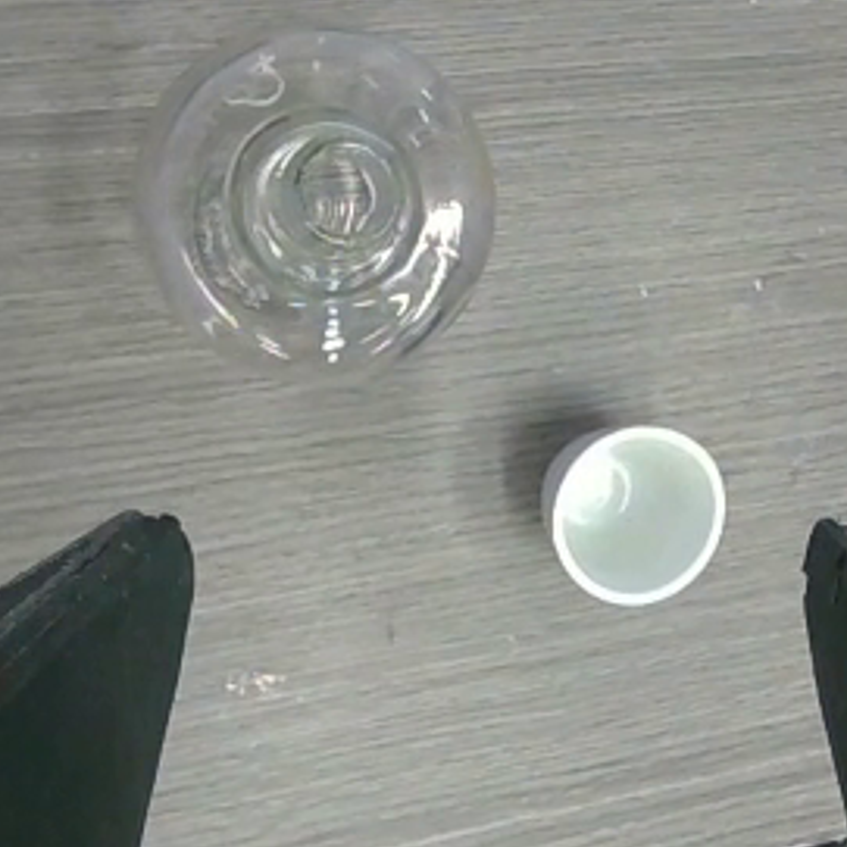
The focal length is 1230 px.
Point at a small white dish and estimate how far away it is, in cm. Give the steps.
Pixel: (632, 501)
Endpoints: (632, 426), (632, 604)
Size in the image = 604 - 426 = 178 px
Real size ≈ 4.5 cm
Distance = focal length * real size / size in the image = 1230 * 4.5 / 178 = 31.1 cm
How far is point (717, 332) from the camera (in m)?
0.346
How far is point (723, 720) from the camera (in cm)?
36.1
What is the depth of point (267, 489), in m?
0.318
